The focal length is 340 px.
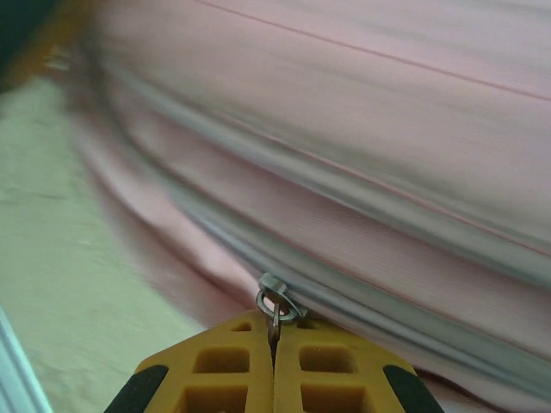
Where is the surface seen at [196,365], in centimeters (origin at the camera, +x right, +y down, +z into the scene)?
(-1.5, 3.2, 6.6)

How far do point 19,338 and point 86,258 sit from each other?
0.105 metres

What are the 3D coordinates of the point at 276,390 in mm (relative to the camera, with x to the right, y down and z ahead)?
(1, 33, 61)

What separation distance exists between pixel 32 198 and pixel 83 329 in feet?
0.344

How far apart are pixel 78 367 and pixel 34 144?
170 mm

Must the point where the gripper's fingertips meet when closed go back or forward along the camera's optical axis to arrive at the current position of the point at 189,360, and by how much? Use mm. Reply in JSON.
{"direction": "back", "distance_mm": 28}

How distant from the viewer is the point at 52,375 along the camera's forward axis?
0.265m

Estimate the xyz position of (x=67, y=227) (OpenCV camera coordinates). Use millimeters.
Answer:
(-149, 17, 243)

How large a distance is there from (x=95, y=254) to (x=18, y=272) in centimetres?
8.2

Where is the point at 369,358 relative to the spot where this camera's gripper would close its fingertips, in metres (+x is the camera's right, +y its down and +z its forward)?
(0.018, -0.004, -0.028)

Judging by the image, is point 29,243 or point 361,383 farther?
point 29,243

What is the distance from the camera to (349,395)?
6.1cm

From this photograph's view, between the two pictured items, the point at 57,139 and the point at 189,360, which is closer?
the point at 189,360

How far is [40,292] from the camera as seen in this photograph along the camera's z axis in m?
0.259

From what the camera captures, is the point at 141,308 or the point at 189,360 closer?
the point at 189,360

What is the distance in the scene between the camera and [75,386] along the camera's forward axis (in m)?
0.258

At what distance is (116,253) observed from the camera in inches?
9.10

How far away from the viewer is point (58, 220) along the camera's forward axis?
245 mm

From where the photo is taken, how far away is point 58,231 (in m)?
0.246

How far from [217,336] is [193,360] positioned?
12 mm

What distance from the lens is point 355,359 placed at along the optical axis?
2.60 inches

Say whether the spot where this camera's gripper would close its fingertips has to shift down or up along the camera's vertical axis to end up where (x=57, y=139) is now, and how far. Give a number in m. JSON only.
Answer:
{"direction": "up", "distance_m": 0.080}

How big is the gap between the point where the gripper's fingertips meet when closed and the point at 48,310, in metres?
0.244

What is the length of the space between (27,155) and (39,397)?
194 millimetres

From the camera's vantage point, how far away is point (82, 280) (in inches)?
9.61
